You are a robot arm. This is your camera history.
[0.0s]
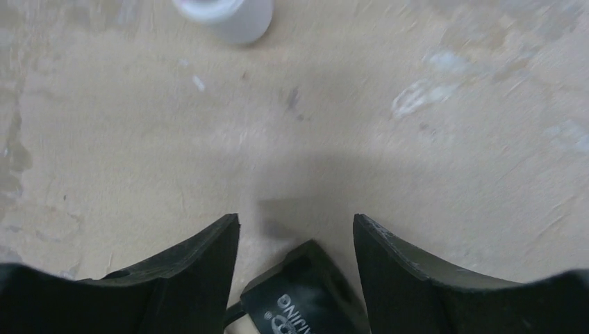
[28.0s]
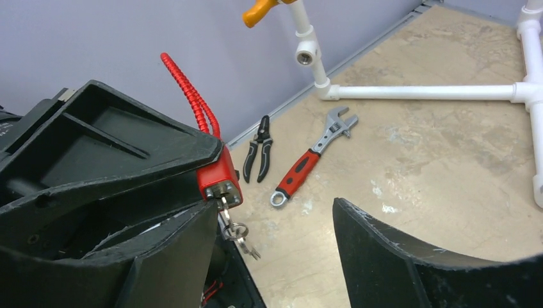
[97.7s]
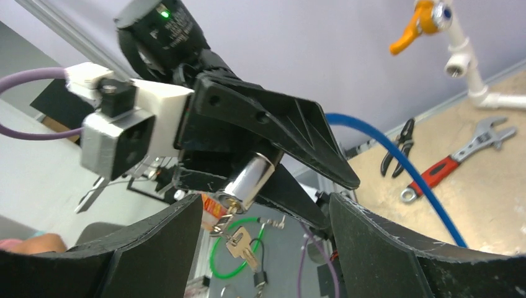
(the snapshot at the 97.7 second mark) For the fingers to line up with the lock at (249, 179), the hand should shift 0.4 inches to the left.
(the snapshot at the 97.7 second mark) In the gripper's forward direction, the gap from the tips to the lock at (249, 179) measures 1.2 inches.
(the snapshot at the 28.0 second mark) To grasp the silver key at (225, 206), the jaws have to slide left.
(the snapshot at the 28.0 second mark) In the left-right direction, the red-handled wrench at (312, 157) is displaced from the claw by 2.9 inches to the right.
